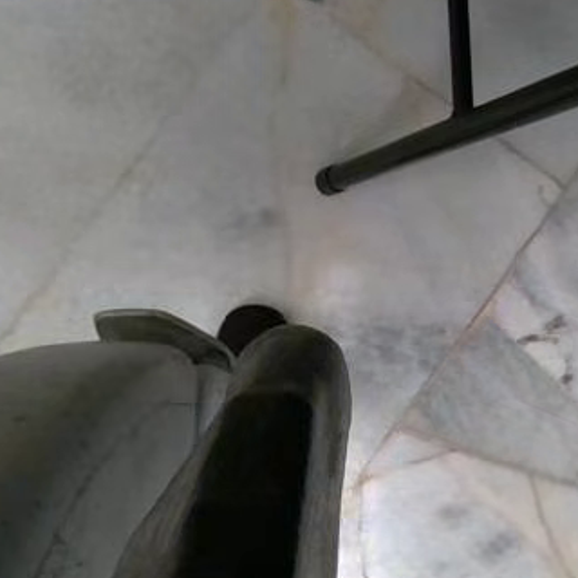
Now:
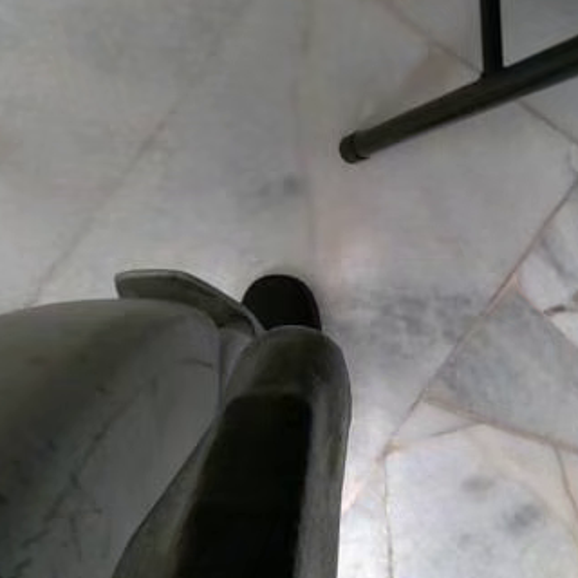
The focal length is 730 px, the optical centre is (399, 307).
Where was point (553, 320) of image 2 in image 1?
[526, 349]
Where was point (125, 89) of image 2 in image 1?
[103, 121]
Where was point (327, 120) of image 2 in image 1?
[304, 152]
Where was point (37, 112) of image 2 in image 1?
[15, 144]
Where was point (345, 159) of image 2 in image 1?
[322, 192]
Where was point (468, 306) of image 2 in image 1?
[444, 335]
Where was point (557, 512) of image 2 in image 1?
[531, 539]
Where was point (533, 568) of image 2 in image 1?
out of view
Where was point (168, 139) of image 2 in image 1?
[146, 171]
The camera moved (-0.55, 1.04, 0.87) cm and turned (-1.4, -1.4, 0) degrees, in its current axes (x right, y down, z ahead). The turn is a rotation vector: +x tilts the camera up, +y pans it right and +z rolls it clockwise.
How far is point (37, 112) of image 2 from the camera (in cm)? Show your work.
In image 1: (15, 144)
Lens distortion: small
Without the rotation = (15, 144) rotated by (1.4, 1.4, 0) degrees = (35, 127)
Parallax in y = 127 - 112 = 15 px
Pixels from centre = 127 - 307 = -180 px
Depth = (focal length * move down - pixels from centre * move ahead) / parallax = (730 * 1.04 - (-180) * 0.87) / 15 = (759.2 - (-156.6)) / 15 = 915.8 / 15 = 61.1 cm
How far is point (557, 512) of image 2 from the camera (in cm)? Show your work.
In image 1: (531, 539)
Lens distortion: small
Without the rotation = (531, 539) rotated by (1.4, 1.4, 0) degrees = (548, 521)
Parallax in x = 548 - 557 = -9 px, too small to triangulate
Depth by eye ≈ 65.4 cm
